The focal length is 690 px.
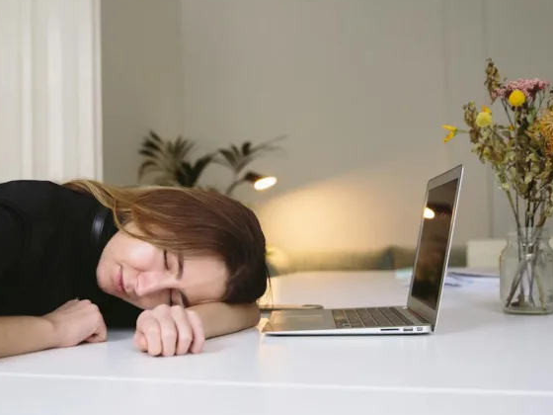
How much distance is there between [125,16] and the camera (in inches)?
188

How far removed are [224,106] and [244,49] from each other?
50 cm

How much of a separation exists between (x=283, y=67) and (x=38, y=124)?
10.3 feet

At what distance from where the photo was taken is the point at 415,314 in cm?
138

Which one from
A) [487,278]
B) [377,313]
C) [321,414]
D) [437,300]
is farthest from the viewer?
[487,278]

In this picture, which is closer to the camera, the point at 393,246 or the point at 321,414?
the point at 321,414

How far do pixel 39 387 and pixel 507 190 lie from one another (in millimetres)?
1188

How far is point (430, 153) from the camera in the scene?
5.48 metres

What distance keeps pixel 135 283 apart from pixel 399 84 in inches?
183

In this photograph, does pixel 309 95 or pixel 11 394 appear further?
pixel 309 95

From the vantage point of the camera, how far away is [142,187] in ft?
4.50

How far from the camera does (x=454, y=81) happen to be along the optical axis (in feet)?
17.7

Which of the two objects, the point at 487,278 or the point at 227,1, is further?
the point at 227,1

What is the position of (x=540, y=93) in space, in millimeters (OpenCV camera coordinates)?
(541, -237, 1509)

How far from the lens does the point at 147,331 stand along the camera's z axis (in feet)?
3.21

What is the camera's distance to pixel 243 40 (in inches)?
229

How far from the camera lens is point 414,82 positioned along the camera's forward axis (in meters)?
5.52

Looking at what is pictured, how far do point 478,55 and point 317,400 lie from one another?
5.09m

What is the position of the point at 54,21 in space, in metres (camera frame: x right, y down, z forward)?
(-0.95, -0.80, 2.88)

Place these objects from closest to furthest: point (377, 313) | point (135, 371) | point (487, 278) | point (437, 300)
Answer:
point (135, 371), point (437, 300), point (377, 313), point (487, 278)

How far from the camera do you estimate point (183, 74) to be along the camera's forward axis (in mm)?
5922

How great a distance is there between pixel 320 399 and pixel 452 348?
0.40m

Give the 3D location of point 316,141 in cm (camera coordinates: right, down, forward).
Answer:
(31, -53, 566)
